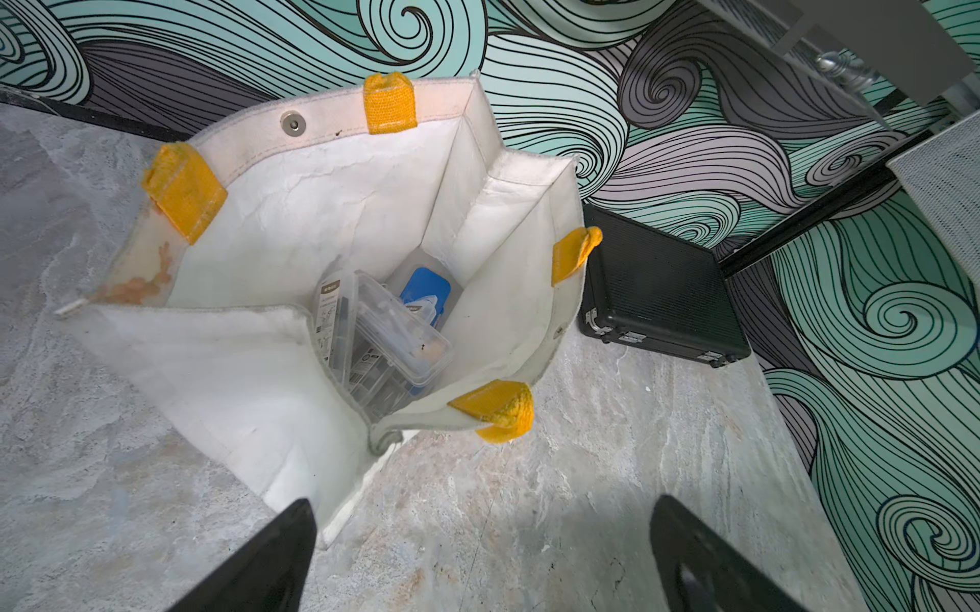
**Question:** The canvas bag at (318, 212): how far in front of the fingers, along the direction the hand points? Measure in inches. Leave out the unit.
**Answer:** 8.5

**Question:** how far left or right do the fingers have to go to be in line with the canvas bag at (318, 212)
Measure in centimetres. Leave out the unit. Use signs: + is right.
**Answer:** -13.1

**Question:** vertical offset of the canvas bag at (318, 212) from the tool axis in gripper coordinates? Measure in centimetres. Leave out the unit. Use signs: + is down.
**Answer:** -3.2

